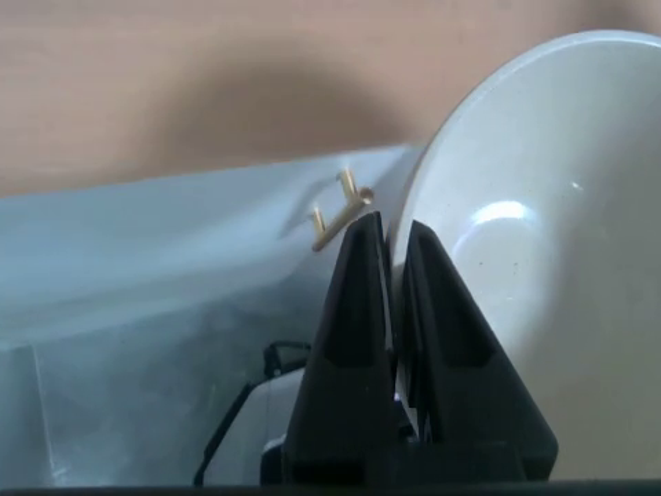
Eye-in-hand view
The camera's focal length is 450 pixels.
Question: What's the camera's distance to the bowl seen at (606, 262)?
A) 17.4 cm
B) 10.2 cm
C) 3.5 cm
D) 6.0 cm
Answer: A) 17.4 cm

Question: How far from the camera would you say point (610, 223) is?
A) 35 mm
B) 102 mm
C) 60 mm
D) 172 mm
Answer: D) 172 mm

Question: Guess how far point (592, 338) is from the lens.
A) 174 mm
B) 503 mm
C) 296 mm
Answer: A) 174 mm

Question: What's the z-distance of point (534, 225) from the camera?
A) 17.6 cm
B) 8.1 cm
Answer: A) 17.6 cm

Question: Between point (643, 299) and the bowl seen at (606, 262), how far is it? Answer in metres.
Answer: 0.020 m.

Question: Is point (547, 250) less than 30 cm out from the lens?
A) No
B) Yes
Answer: B) Yes

